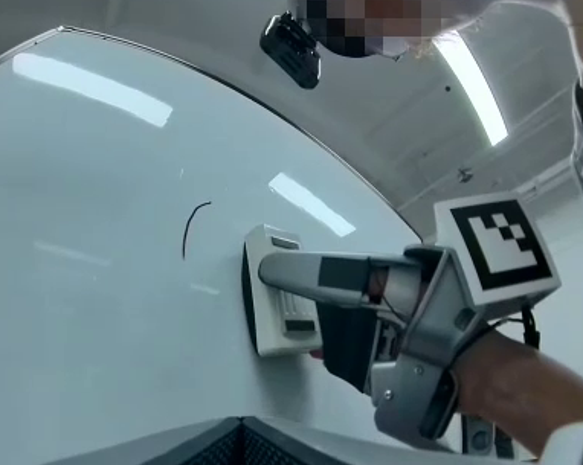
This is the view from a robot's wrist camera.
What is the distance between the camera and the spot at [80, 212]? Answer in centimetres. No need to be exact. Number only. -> 13
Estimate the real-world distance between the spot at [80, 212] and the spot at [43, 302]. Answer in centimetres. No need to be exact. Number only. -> 7
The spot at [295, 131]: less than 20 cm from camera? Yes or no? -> no
